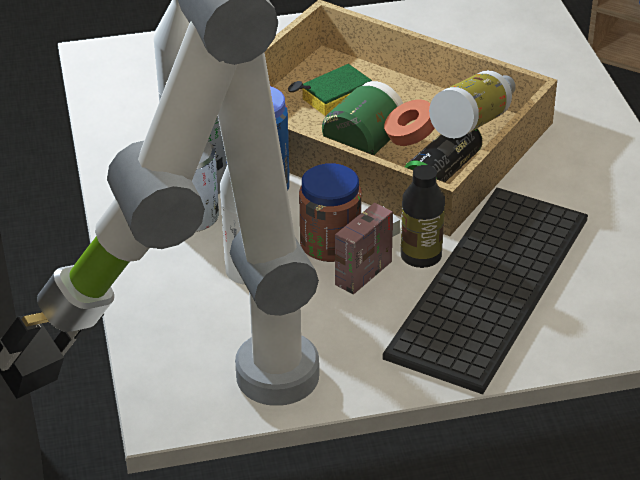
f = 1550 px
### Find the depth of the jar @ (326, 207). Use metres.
1.93 meters

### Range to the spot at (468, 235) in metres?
2.01 meters

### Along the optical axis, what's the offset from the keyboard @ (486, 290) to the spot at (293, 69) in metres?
0.40 meters

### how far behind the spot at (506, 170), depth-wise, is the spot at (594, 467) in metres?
0.79 meters

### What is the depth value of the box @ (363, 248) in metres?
1.91 meters

